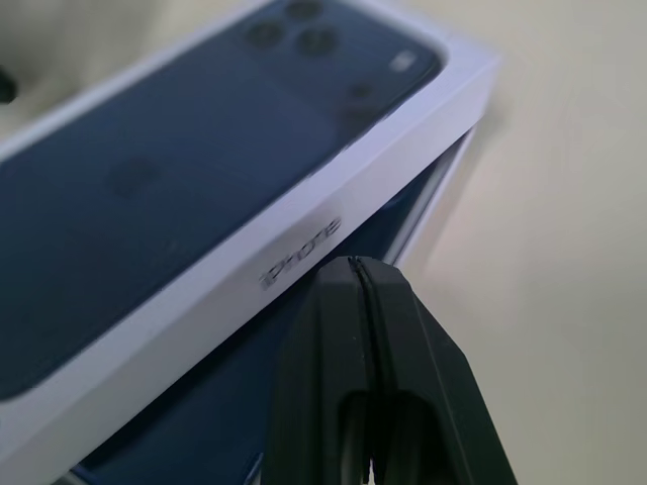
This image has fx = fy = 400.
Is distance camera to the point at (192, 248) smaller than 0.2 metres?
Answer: yes
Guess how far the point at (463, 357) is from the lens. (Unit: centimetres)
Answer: That's 6 centimetres.
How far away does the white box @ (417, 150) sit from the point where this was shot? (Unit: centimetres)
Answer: About 11 centimetres from the camera.
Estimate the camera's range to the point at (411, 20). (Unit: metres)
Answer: Somewhere near 0.12 metres.
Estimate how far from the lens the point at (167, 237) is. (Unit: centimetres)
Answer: Around 9 centimetres.
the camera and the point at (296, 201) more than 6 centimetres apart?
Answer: yes
